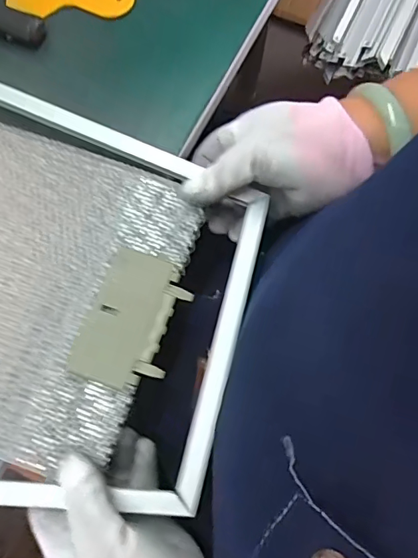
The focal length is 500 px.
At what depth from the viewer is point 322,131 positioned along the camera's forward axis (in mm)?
301

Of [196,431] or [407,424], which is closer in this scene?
[407,424]

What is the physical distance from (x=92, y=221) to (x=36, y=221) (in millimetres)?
38

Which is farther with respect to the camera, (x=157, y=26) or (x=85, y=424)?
(x=157, y=26)

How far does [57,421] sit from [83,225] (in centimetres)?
12.8

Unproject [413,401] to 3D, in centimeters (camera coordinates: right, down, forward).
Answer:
(6.5, 3.8, 15.7)

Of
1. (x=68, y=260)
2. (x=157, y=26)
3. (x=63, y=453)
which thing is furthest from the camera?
(x=157, y=26)

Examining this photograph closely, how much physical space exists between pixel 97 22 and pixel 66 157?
0.130m

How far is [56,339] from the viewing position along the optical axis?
0.314m

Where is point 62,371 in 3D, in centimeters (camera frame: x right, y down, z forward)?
(-9.0, 5.6, 30.7)

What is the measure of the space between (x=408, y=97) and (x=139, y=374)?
0.784ft

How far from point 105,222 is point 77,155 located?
0.054 meters

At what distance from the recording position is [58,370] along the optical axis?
30.8 cm

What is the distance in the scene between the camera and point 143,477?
12.43 inches

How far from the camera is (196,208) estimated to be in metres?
0.340

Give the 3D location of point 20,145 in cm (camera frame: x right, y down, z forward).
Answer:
(-13.4, -9.5, 35.1)

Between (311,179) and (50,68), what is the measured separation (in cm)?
23.4

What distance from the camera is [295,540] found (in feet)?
0.531

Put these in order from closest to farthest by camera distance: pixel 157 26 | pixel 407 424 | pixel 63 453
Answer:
pixel 407 424 < pixel 63 453 < pixel 157 26

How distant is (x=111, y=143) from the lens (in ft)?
1.129

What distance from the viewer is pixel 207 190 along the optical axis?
32.7 cm

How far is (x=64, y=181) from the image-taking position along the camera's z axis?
0.346m

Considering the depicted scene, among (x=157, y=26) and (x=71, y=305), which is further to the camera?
(x=157, y=26)
